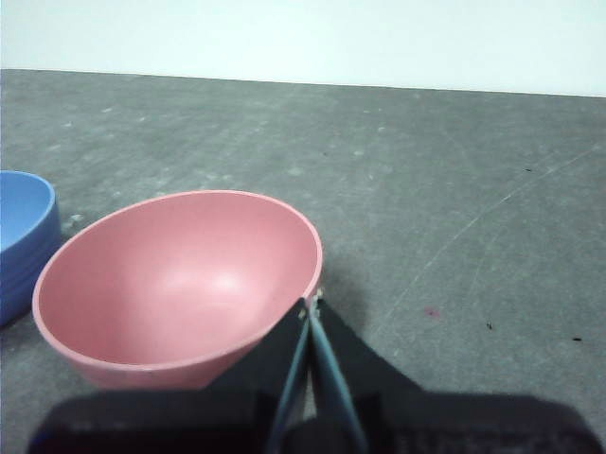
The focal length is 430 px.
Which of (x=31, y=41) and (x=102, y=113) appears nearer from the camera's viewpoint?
(x=102, y=113)

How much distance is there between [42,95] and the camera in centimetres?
72.5

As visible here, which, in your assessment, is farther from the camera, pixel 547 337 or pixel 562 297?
pixel 562 297

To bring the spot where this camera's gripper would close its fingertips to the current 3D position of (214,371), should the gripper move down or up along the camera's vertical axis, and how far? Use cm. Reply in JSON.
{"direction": "down", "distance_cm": 3.2}

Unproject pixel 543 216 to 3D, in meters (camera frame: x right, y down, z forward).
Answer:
(0.210, -0.009, 0.387)

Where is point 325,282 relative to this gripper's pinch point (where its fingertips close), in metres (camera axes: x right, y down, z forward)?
(0.011, 0.017, 0.187)

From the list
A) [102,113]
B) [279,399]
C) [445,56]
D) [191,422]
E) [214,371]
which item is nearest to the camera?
[191,422]

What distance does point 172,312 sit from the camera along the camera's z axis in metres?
0.28

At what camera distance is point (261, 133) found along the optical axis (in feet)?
1.86

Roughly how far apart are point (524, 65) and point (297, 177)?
0.45 metres

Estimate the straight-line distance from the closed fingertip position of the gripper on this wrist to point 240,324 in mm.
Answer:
153

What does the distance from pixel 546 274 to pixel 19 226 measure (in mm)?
405

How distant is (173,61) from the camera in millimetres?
799

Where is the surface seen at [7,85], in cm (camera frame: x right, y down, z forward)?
(-55.5, -25.7, 78.0)

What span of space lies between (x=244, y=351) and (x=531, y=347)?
0.19 metres

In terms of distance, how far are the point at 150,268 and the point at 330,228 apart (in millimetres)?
160

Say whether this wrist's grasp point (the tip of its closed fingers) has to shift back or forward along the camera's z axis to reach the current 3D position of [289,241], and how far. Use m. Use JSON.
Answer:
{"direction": "forward", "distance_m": 0.133}

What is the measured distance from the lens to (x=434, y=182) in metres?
0.45

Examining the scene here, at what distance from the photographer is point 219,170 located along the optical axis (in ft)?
1.57

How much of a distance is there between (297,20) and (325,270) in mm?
536

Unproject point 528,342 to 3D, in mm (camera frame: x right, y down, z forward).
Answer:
(137, 74, 270)

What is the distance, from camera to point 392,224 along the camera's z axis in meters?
0.38

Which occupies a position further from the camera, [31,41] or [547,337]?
[31,41]

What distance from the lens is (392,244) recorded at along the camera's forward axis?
0.36 metres

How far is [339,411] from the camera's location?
0.09m

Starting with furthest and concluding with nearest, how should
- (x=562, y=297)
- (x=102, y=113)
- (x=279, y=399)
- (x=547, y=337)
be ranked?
1. (x=102, y=113)
2. (x=562, y=297)
3. (x=547, y=337)
4. (x=279, y=399)

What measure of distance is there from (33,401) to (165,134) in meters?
0.40
